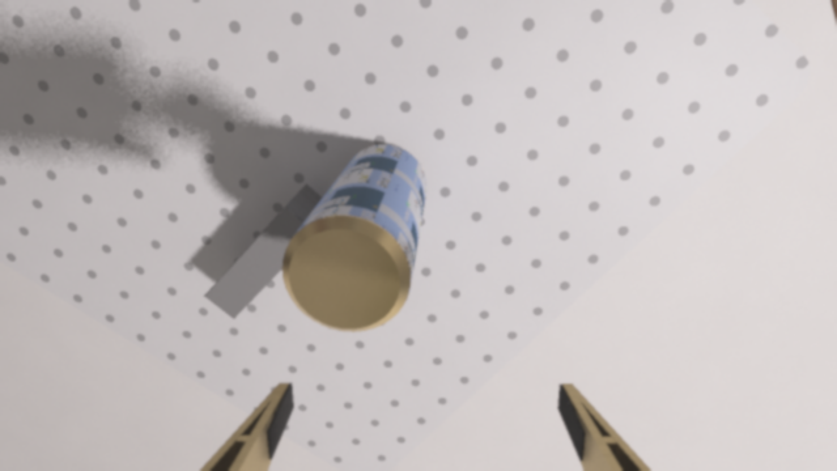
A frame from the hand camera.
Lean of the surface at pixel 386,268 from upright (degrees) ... 90
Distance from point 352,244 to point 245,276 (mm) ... 139
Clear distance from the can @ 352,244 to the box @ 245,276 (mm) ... 12
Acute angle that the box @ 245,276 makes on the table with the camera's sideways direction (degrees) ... 46
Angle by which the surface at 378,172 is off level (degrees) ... 90
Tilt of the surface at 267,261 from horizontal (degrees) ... 0
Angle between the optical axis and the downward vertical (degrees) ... 23
